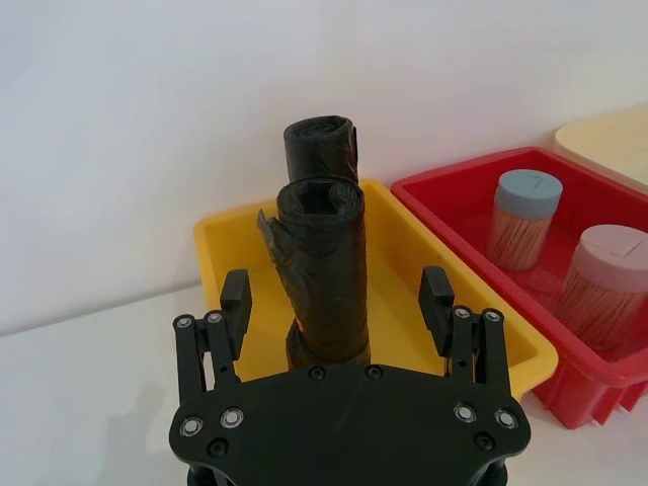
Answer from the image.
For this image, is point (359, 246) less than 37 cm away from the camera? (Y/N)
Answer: Y
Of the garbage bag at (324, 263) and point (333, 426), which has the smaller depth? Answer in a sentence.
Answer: Weighing the garbage bag at (324, 263) against point (333, 426) for camera distance, the nearer is point (333, 426).
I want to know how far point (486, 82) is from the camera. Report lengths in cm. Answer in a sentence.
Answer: Point (486, 82) is at a depth of 38.4 cm.
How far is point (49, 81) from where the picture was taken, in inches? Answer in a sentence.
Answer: In this image, the depth of point (49, 81) is roughly 9.9 in.
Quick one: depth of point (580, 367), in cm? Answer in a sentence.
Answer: Point (580, 367) has a depth from the camera of 21.8 cm.
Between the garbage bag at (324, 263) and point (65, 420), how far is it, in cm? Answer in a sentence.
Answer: Measured point to point, point (65, 420) and the garbage bag at (324, 263) are 24.5 cm apart.
